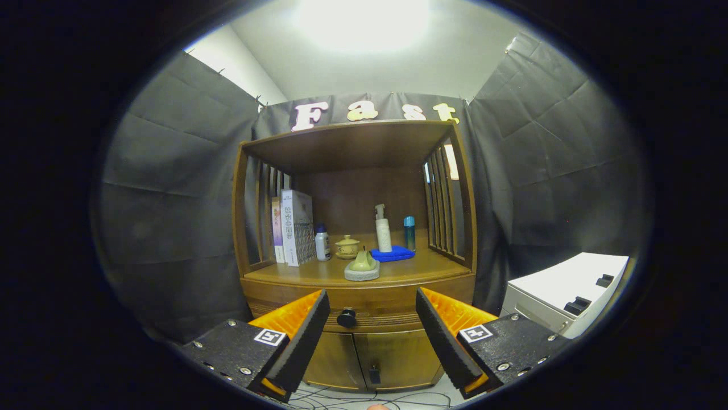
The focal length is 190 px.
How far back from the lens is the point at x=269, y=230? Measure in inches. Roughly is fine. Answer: It's about 20 inches away.
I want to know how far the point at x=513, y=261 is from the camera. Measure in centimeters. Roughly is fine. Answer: Around 81 centimeters.
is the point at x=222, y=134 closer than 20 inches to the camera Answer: no
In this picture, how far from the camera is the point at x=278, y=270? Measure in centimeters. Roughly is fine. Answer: Looks like 44 centimeters.
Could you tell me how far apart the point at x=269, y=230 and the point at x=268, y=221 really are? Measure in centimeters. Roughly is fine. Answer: They're about 3 centimeters apart.
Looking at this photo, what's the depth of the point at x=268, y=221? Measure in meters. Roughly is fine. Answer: Somewhere near 0.51 meters.
